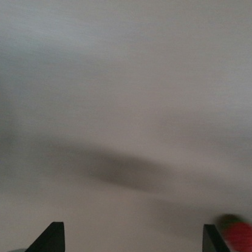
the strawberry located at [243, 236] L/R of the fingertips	Right
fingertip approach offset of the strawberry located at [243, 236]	46 mm
